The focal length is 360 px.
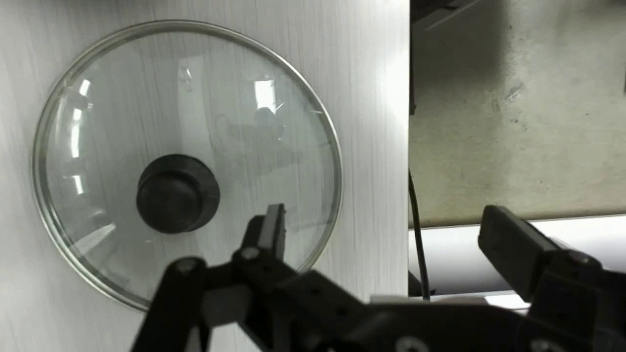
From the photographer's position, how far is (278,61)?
0.882 ft

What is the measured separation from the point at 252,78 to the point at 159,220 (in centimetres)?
12.3

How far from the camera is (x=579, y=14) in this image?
37.54 inches

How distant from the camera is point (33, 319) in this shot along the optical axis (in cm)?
32.2

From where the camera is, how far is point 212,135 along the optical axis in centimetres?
28.2

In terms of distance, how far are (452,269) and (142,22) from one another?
96.3 cm

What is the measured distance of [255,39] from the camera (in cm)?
26.5

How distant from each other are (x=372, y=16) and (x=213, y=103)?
0.443 feet

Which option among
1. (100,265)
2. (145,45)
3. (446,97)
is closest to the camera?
(145,45)

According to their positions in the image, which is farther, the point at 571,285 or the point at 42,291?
the point at 42,291

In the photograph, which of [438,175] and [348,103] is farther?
[438,175]

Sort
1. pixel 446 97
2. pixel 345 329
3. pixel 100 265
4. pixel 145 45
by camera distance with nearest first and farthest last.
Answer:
pixel 345 329 < pixel 145 45 < pixel 100 265 < pixel 446 97

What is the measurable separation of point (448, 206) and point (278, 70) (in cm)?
94.9

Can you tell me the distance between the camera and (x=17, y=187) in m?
0.293

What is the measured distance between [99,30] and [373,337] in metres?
0.291

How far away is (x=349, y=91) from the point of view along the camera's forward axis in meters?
0.274

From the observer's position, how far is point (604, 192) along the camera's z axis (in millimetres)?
1069

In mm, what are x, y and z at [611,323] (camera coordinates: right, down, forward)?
(95, 47, 115)

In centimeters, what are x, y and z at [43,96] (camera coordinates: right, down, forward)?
(-20.8, -6.2, 27.6)

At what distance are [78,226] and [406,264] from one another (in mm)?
278

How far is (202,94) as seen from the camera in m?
0.275

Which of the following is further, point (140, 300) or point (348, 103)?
point (140, 300)

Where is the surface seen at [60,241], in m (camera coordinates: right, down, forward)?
(-0.214, 0.054, 0.303)
